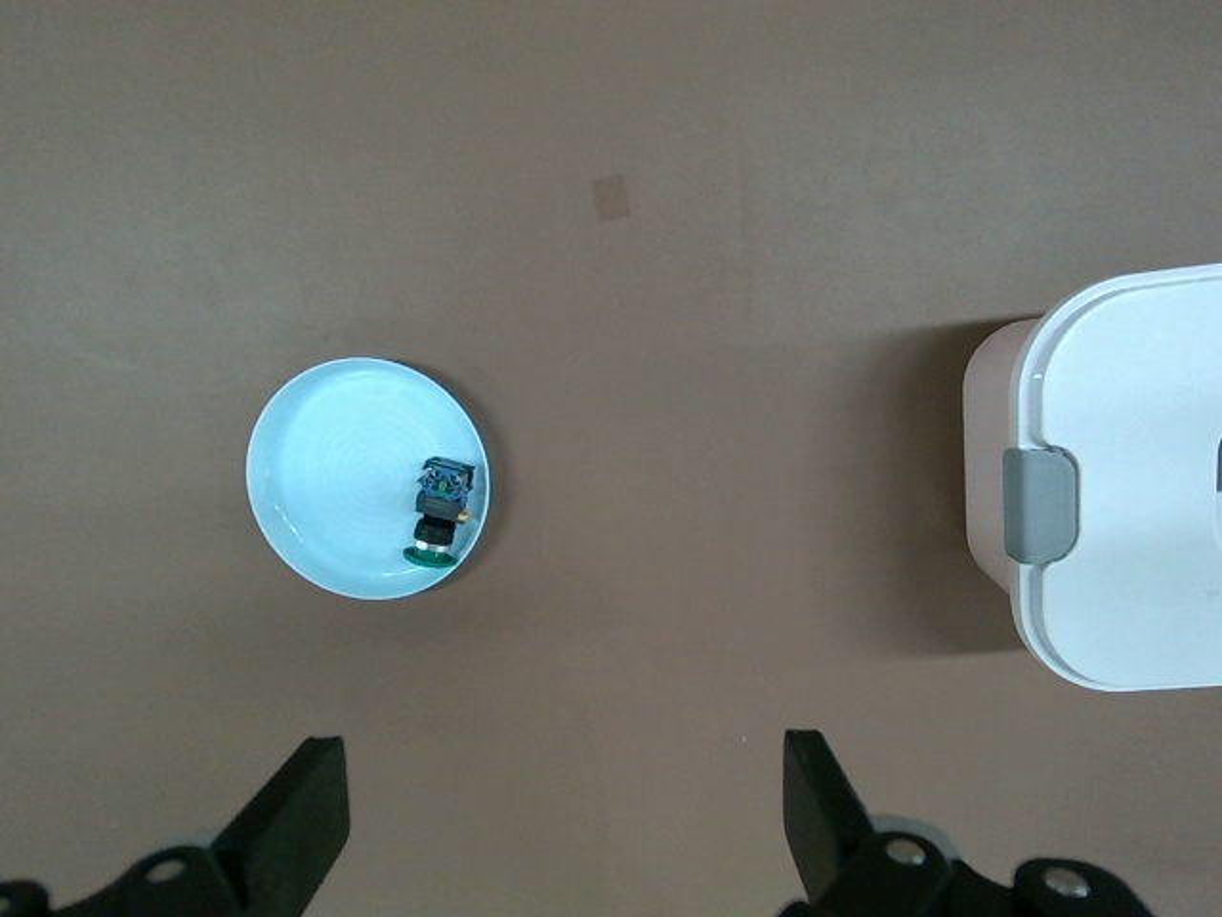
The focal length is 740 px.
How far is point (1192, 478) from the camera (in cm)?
39.6
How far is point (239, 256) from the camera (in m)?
0.547
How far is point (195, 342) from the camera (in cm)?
55.9
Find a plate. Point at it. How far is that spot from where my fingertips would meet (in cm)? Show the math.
Where the fingertips would meet: at (570, 746), depth ≈ 16.4 cm
Plate: at (340, 440), depth ≈ 56.5 cm
Ahead = object depth - fingertip depth = 56.5 - 16.4 = 40.1 cm
Right of the fingertips ≈ -20.1 cm
Down from the fingertips ≈ -8.3 cm
Distance = √(ahead² + right² + down²) = √(40.1² + (-20.1)² + (-8.3)²) = 45.6 cm
